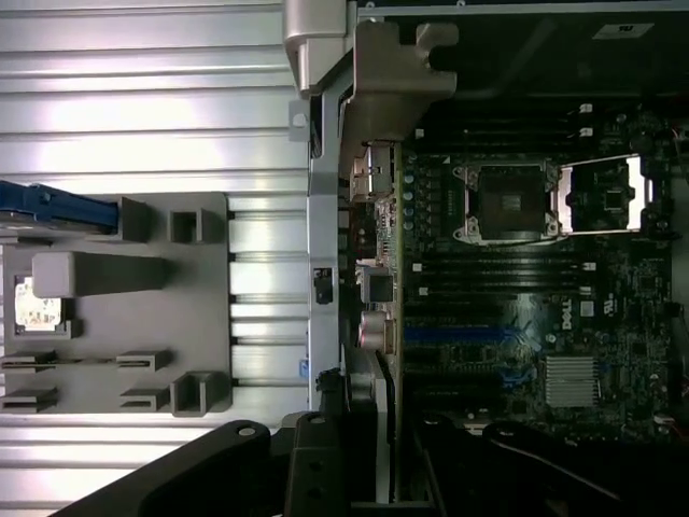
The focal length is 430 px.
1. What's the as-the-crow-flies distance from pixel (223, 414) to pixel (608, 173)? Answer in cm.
42 cm
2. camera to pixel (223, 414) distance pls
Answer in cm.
40 cm
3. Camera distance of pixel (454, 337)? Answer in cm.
38 cm
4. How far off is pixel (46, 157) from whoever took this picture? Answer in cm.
41 cm
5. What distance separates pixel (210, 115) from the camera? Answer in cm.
40 cm
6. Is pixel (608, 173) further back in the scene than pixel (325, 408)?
Yep
